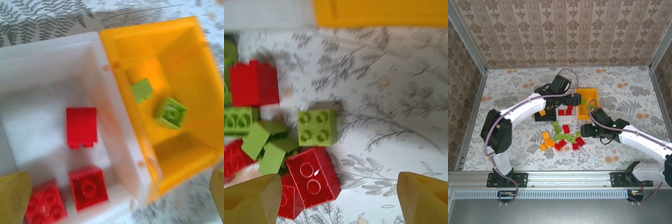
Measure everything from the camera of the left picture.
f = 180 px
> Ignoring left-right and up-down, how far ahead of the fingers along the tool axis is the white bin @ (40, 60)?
About 9.0cm, forward only.
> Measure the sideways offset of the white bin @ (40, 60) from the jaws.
Best guess: 6.8cm left.
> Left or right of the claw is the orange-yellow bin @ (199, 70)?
For the orange-yellow bin @ (199, 70), it's right.
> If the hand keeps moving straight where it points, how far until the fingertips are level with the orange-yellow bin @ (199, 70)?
14.3cm in the pointing direction.
